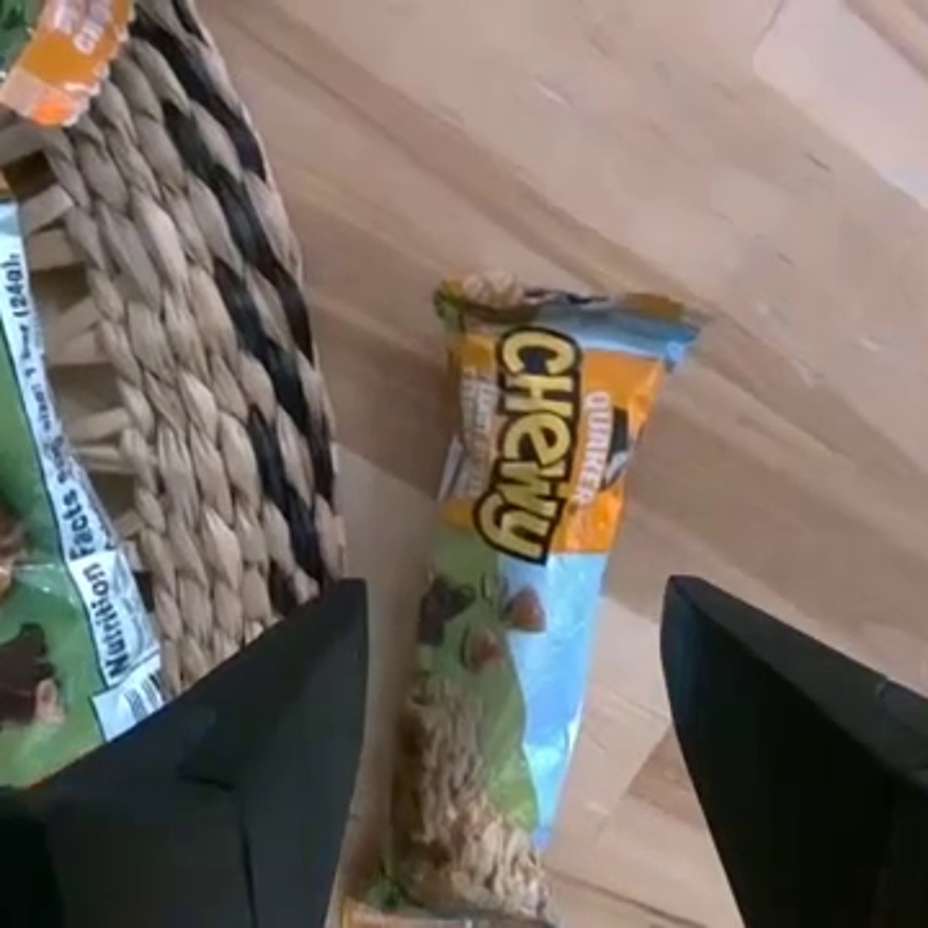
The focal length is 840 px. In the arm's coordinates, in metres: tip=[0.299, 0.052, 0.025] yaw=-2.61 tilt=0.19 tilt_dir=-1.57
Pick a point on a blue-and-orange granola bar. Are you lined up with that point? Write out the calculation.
Blue-and-orange granola bar: at (514, 552)
Where the gripper would land: (477, 549)
Error right in the picture ≈ 0.006 m
Error up in the picture ≈ 0.000 m
Picture right, in the arm's axes = (cos(yaw), sin(yaw)) = (cos(-2.61), sin(-2.61)) = (-0.862, -0.507)
Picture up, in the arm's axes = (-sin(yaw), cos(yaw)) = (0.507, -0.862)
Move = error right × picture right + error up × picture up = 0.006 × (-0.862, -0.507) + 0.000 × (0.507, -0.862) = (-0.005, -0.003) m
New position = tip + move = (0.299, 0.052) + (-0.005, -0.003) = (0.294, 0.049) m
Distance to move = √((-0.005)² + (-0.003)²) = 0.006 m
Lined up (within 0.02 m)? 0.006 < 0.02, so yes
